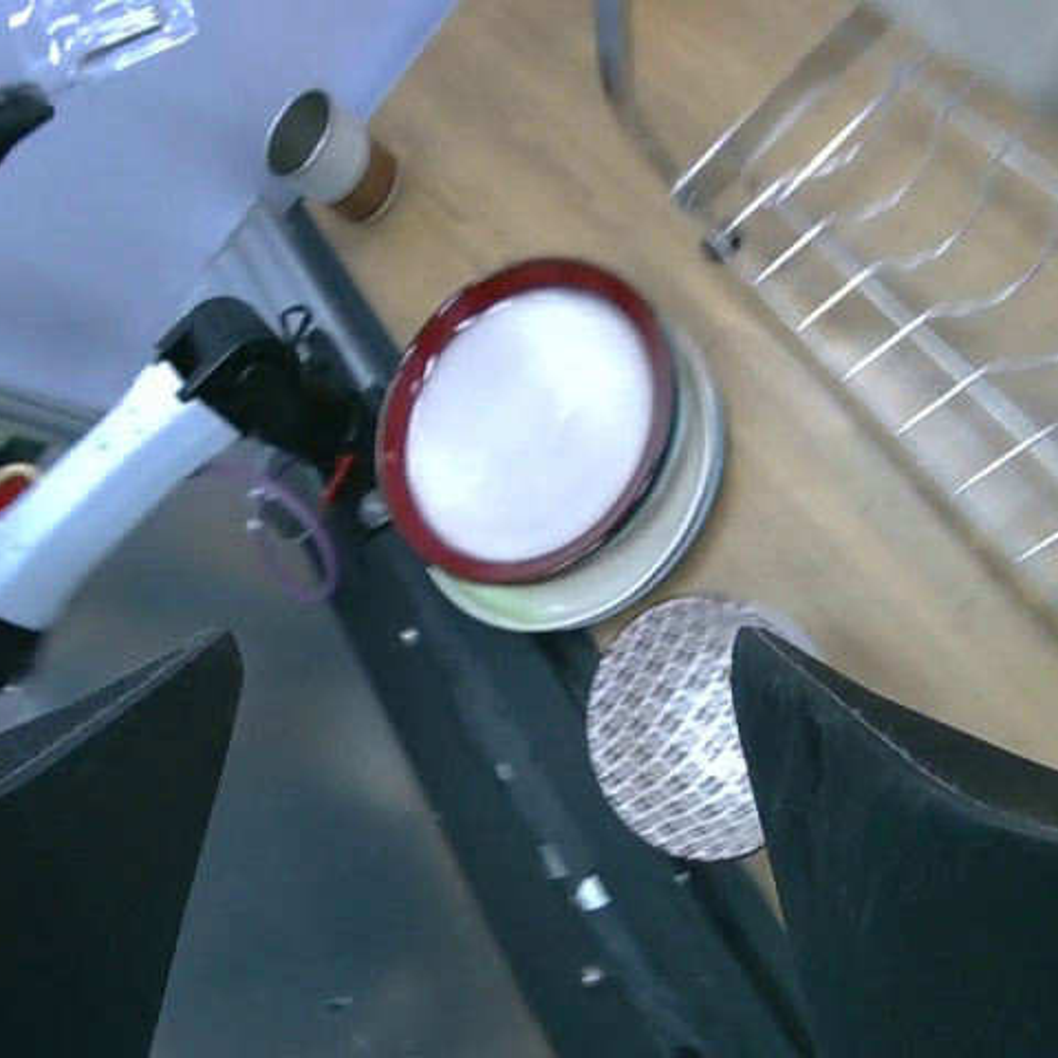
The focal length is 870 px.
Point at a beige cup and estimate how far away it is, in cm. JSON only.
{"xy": [322, 148], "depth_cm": 64.0}
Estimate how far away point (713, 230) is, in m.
0.527
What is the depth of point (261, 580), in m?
0.698
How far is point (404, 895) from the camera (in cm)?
54.8
